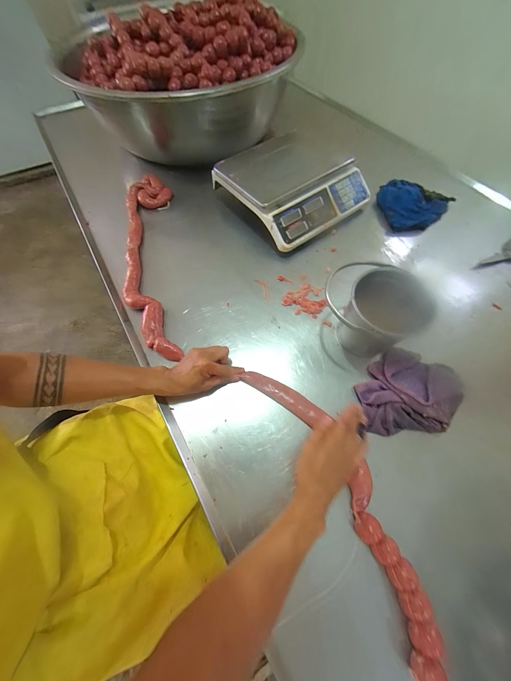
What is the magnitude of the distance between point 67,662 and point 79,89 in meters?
1.173

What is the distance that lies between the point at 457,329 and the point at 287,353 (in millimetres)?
378

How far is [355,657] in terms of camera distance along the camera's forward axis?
42.2 cm

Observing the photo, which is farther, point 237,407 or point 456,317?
point 456,317

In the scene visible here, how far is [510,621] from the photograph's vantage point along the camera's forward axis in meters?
0.350

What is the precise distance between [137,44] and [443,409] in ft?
3.639

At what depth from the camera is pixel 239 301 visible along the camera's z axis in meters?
0.563

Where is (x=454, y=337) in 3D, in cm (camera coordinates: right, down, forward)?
(43.5, -0.6, 50.6)

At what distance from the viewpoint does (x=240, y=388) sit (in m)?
0.475

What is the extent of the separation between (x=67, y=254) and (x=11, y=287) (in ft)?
1.283

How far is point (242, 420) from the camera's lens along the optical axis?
17.42 inches

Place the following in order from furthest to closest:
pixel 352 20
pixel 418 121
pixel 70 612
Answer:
pixel 418 121, pixel 352 20, pixel 70 612

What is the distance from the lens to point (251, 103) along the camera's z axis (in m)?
0.634

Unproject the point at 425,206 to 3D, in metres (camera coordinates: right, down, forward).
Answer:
(0.456, -0.360, 0.620)

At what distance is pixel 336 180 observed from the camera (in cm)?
62.3

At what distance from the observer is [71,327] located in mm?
1404

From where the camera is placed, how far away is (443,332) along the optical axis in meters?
0.506

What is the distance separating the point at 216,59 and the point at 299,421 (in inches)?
35.13

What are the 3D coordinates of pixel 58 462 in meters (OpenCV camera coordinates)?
(-0.303, 0.187, 0.355)

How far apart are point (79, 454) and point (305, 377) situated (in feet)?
1.364

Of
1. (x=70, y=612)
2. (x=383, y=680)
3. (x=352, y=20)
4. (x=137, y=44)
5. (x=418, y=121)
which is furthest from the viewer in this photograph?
(x=418, y=121)

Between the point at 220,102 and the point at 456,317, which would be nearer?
the point at 456,317

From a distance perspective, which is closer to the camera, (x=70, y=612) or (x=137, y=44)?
(x=70, y=612)
